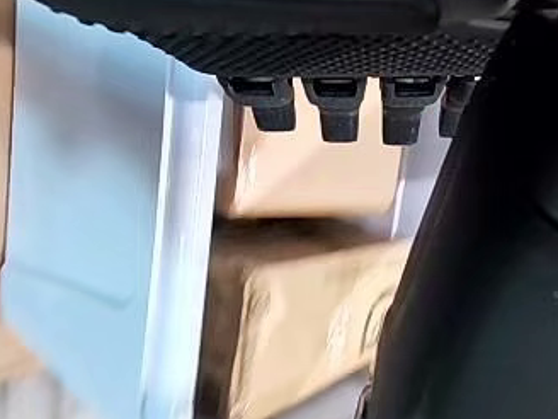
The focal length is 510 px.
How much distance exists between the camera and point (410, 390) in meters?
0.070

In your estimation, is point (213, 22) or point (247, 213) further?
point (247, 213)

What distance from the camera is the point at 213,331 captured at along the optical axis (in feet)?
1.405

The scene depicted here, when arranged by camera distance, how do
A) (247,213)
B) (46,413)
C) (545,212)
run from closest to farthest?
1. (545,212)
2. (247,213)
3. (46,413)

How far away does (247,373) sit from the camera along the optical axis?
419 millimetres

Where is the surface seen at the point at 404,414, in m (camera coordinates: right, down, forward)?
(0.018, 0.029, 0.073)

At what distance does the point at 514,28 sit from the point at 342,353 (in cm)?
47.5

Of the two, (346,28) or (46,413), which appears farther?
(46,413)

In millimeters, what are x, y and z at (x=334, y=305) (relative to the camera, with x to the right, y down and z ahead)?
(51, 87, 476)

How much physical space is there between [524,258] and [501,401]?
0.84 inches

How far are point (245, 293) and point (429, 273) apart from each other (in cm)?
35.0

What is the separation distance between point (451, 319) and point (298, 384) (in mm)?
425

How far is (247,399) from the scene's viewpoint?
0.423m

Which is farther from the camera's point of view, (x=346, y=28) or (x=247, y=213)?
(x=247, y=213)

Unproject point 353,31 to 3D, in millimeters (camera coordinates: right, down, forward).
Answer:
(8, -20, 57)

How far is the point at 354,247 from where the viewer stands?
0.492 meters

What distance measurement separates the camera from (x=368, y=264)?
0.500 metres

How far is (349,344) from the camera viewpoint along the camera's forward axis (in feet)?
1.649

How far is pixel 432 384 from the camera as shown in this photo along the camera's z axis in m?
0.066

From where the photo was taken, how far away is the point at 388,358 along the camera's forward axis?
75 mm

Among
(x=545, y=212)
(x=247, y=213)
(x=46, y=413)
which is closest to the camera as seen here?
(x=545, y=212)

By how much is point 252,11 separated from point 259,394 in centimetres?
41.1
